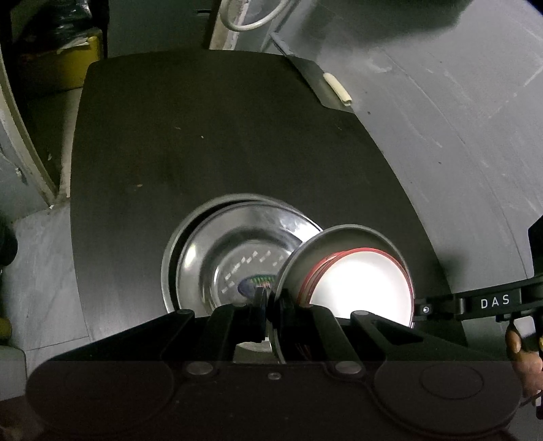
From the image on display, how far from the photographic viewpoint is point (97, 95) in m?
0.270

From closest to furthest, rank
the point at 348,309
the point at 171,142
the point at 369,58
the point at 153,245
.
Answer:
the point at 348,309 → the point at 153,245 → the point at 171,142 → the point at 369,58

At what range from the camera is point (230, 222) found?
9.45 inches

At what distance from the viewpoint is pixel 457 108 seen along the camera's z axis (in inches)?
10.91

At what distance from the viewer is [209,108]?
0.327 metres

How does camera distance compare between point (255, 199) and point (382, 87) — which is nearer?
point (255, 199)

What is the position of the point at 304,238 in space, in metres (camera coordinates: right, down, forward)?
(0.030, 0.005, 0.262)

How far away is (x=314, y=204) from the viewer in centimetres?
31.9

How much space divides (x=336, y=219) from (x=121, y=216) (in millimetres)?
255

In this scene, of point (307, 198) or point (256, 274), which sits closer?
point (256, 274)

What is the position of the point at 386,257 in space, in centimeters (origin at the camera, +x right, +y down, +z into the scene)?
(8.0, 1.7, 17.0)

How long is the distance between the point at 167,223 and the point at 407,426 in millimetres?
254

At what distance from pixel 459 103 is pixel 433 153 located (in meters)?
0.099

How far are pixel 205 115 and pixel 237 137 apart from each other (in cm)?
5.9

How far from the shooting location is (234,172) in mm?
297

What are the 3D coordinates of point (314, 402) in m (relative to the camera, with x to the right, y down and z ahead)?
(0.009, 0.037, 0.047)

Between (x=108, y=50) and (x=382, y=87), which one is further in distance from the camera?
(x=108, y=50)

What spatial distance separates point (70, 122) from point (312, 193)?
1488 millimetres

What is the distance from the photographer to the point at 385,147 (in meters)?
0.425

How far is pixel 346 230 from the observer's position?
167 millimetres

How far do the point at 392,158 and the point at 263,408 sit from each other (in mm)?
469

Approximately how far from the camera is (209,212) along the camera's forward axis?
23.0 centimetres

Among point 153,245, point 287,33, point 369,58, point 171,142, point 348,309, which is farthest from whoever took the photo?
point 287,33
